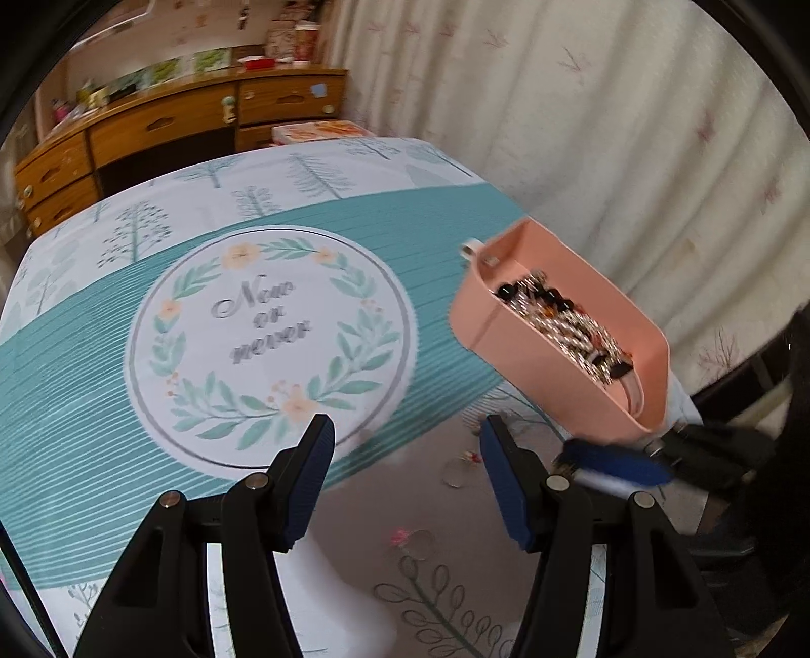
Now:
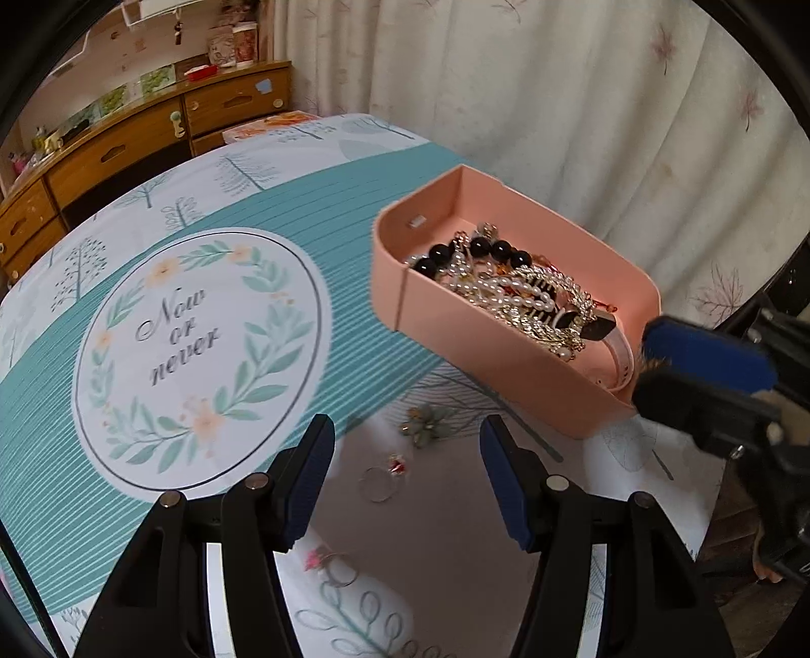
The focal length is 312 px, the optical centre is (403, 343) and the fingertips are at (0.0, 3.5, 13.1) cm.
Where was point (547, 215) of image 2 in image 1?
[590, 272]
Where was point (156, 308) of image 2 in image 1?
[235, 289]
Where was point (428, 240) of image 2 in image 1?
[492, 277]
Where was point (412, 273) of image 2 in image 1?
[503, 306]
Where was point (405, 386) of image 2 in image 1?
[476, 396]
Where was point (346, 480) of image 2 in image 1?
[425, 467]
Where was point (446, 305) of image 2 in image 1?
[525, 336]
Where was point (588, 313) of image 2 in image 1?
[615, 356]
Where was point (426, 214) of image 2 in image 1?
[497, 256]
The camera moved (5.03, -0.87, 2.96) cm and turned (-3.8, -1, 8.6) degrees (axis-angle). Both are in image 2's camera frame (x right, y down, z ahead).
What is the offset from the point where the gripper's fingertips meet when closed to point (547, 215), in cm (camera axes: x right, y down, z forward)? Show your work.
In image 1: (590, 272)
Lens distortion: too large to triangulate
Estimated depth ≈ 19.2 cm
Right of the camera ≈ 10.2 cm
Down from the camera ≈ -9.1 cm
From the fingertips = (right, down, depth) − fingertips = (10.2, -9.1, 19.2) − (0.0, 3.5, 13.1) = (10.2, -12.6, 6.1) cm
Between the fingers? no
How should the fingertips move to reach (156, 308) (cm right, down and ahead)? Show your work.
In image 1: (235, 289)
Lens distortion: too large to triangulate
Estimated depth ≈ 16.2 cm
Right of the camera ≈ -16.9 cm
Down from the camera ≈ -2.4 cm
From the fingertips = (right, down, depth) − fingertips = (-16.9, -2.4, 16.2) − (0.0, 3.5, 13.1) = (-16.9, -5.9, 3.1) cm
Between the fingers? no
